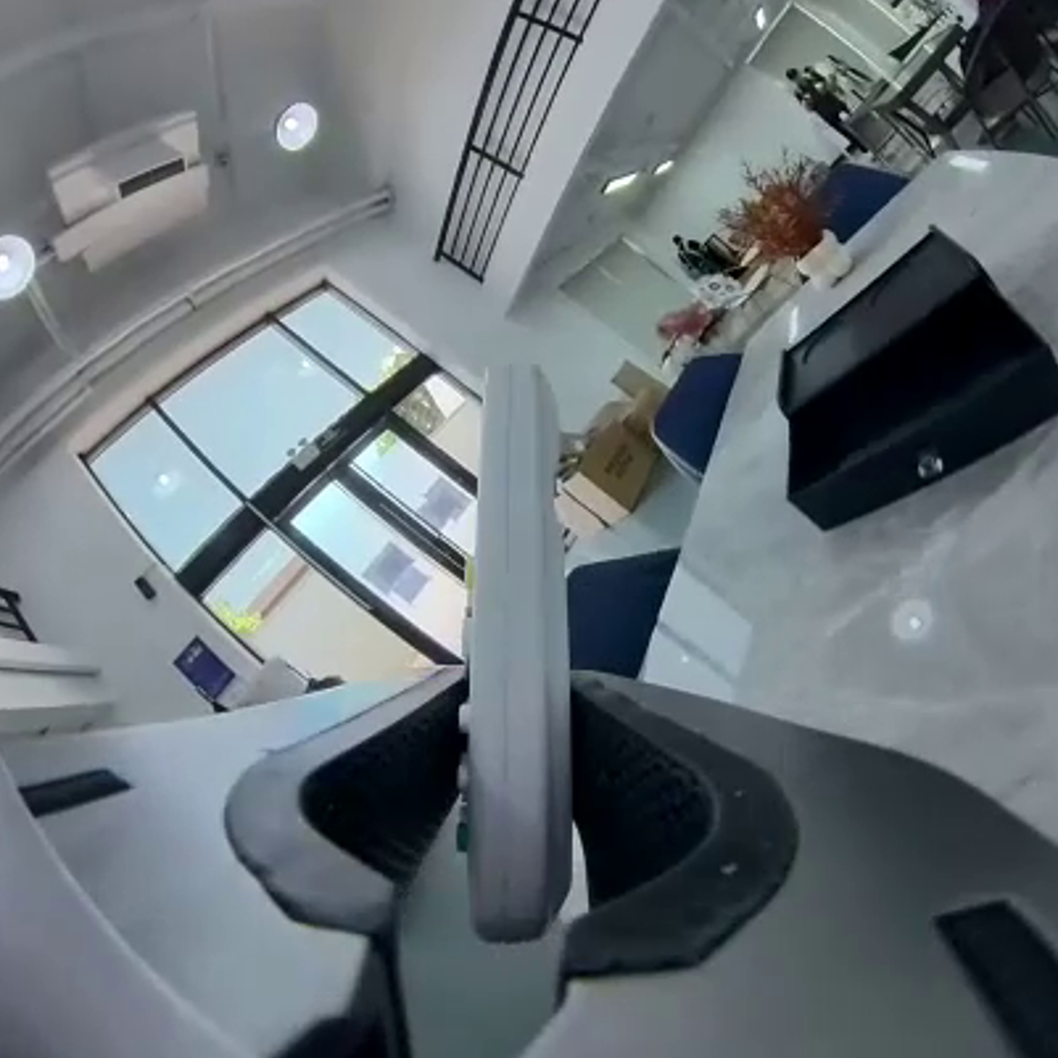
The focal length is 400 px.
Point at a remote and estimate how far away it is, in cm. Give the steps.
Position in the image: (521, 584)
Edges: (466, 654), (569, 651)
Size in the image = √((569 − 466)² + (654 − 651)²) = 103 px
Real size ≈ 2.4 cm
Distance = focal length × real size ÷ size in the image = 400 × 2.4 ÷ 103 = 9.3 cm
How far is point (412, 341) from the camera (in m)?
4.27
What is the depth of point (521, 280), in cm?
444.6
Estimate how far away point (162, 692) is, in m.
2.17
